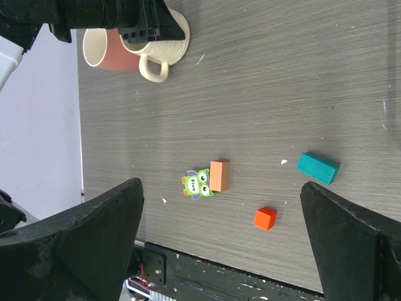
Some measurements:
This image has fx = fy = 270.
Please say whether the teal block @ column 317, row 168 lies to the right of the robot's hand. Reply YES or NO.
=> YES
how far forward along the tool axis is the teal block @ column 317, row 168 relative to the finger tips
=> 13.6 cm
